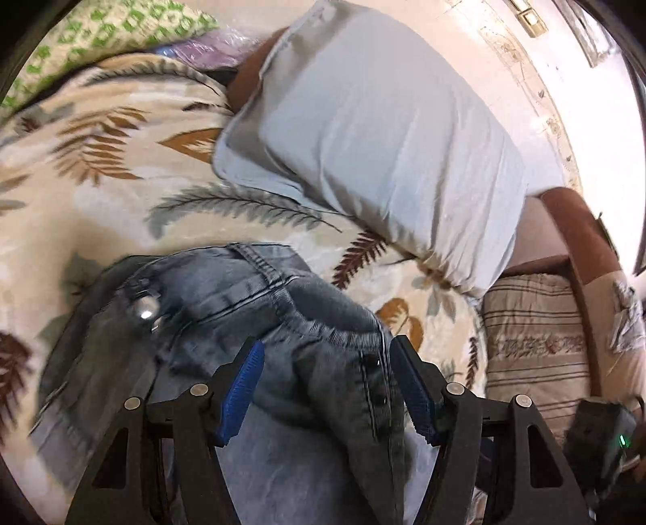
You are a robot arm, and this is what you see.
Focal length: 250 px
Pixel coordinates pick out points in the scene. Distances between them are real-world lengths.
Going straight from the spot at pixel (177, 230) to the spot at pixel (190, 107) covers 6.7 inches.
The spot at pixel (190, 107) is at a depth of 8.2 inches.
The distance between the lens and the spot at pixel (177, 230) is 6.7 inches.
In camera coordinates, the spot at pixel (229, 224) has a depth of 8.0 inches.
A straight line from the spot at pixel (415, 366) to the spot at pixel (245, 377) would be 2.5 inches long.
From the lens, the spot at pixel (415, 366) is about 3.4 inches away.
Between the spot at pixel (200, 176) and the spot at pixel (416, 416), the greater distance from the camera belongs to the spot at pixel (200, 176).
